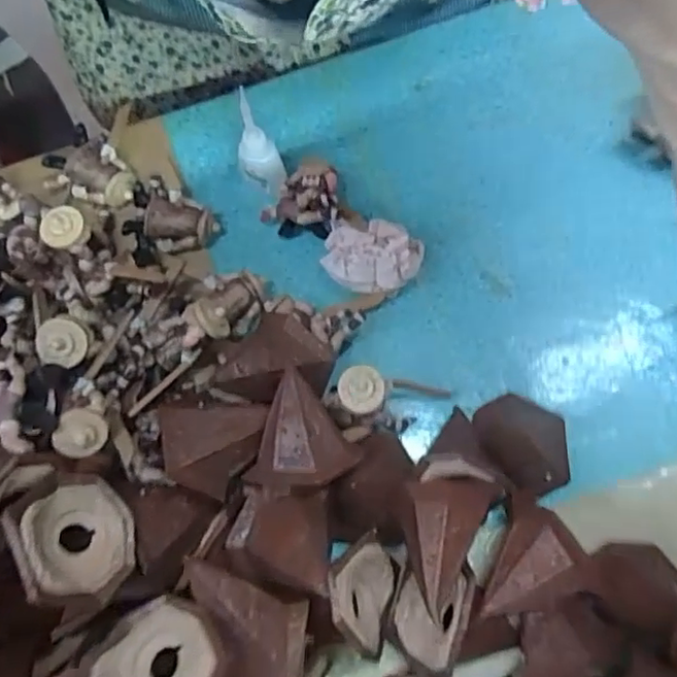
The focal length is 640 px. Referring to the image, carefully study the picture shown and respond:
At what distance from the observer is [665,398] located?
0.414 m

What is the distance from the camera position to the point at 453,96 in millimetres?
487

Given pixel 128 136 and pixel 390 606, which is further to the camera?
pixel 128 136

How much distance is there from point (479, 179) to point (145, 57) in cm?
31.6

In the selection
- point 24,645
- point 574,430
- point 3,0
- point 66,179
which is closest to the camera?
point 24,645

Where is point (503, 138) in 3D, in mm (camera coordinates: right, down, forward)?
(126, -154, 476)

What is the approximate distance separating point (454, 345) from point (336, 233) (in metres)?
0.111

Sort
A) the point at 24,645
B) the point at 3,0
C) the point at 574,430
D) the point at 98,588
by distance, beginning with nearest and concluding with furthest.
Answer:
the point at 98,588, the point at 24,645, the point at 574,430, the point at 3,0

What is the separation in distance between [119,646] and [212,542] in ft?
0.203

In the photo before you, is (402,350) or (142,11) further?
(142,11)

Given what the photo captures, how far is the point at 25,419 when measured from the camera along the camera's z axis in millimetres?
337

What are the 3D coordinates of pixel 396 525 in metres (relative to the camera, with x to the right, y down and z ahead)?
(0.033, 0.105, 0.368)

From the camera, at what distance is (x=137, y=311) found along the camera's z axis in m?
0.439

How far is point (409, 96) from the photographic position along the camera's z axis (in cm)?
48.7

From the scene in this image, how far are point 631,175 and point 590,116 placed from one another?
2.27 inches

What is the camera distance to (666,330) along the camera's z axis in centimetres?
42.3

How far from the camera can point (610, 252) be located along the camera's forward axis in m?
0.448

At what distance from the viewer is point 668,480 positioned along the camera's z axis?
407 millimetres

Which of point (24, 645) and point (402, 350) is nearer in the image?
point (24, 645)

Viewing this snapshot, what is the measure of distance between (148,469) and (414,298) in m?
0.205

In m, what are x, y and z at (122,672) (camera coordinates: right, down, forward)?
(-0.100, 0.153, 0.305)

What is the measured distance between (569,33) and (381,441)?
0.365m

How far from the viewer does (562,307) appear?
438 mm
